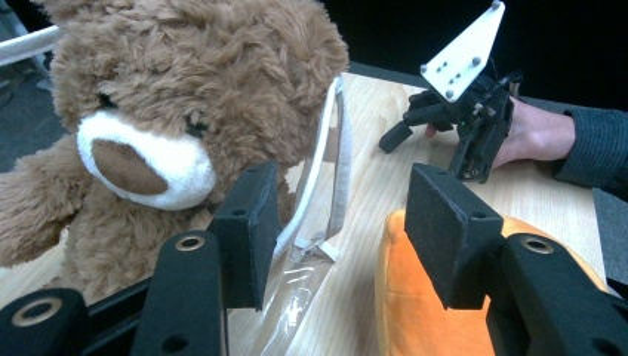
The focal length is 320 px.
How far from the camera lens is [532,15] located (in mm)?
1089

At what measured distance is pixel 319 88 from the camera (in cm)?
15.3

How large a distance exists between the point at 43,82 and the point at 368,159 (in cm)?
197.0

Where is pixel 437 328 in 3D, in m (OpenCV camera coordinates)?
(0.070, 0.085, 0.182)

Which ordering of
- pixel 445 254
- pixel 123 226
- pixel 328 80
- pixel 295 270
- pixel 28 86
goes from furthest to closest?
pixel 28 86 → pixel 295 270 → pixel 123 226 → pixel 328 80 → pixel 445 254

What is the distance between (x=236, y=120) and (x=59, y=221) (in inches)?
5.46

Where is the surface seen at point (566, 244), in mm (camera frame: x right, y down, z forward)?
(245, 64, 310)

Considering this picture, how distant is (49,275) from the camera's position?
304 millimetres

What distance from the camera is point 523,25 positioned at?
1.122m

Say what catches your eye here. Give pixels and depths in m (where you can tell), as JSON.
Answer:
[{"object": "bag", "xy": [326, 171]}, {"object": "bear", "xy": [178, 117], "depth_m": 0.132}]

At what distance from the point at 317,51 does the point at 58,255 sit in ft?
1.100

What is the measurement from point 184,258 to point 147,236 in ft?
0.445

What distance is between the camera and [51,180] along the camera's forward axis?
0.611 ft

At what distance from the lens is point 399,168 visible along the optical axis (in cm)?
38.4

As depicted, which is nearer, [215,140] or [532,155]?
[215,140]

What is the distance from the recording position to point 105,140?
131mm

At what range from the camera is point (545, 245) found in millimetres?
68

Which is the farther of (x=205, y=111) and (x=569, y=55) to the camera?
(x=569, y=55)
